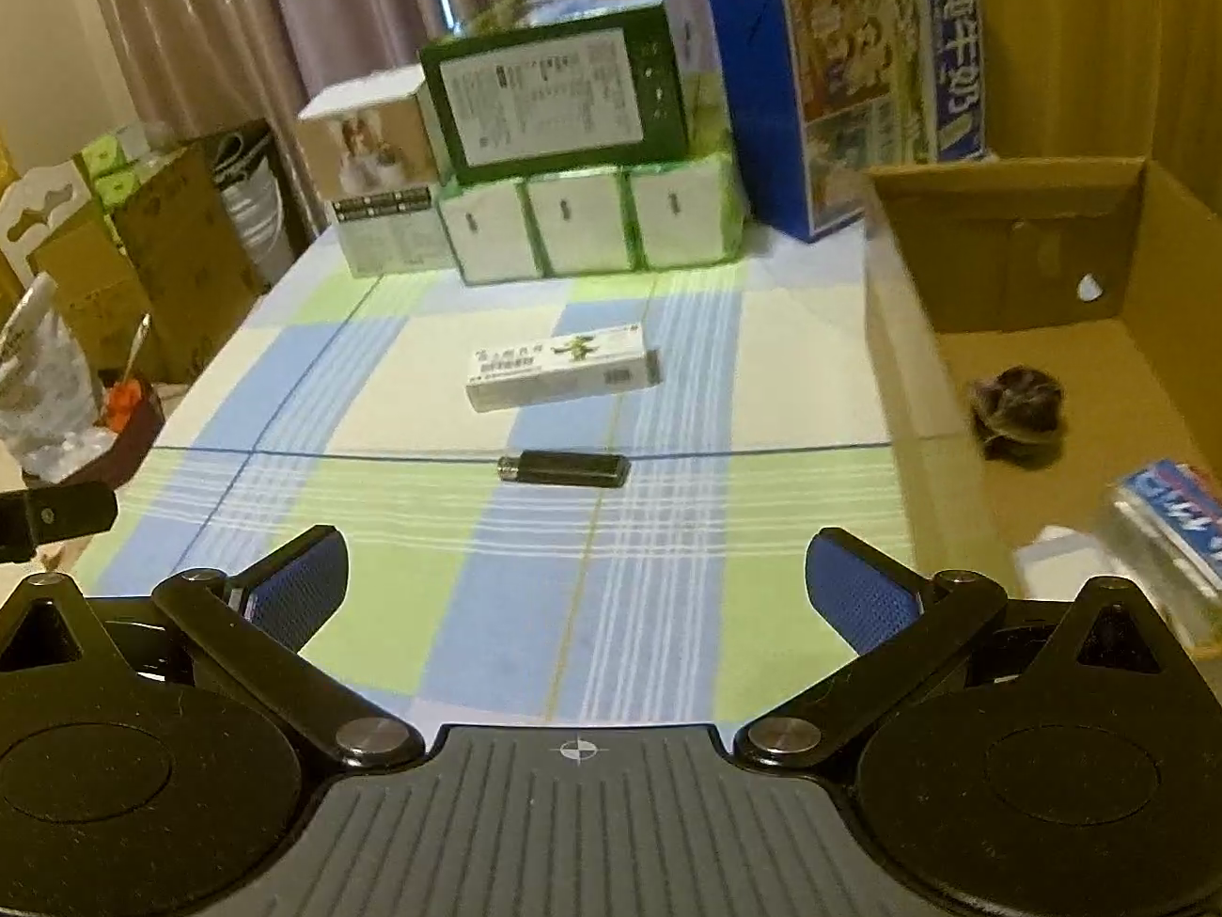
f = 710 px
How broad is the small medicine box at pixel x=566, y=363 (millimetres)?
Approx. 44 millimetres.
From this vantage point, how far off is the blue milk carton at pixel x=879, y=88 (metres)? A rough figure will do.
Approx. 0.53 metres.
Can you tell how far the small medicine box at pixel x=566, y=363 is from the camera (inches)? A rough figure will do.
Approx. 19 inches.
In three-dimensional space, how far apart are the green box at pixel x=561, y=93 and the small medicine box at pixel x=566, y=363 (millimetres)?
Approx. 213 millimetres.
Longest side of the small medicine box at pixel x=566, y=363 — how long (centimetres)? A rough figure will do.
Approx. 13 centimetres.
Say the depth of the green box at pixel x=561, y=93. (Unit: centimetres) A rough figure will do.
Approx. 52 centimetres.
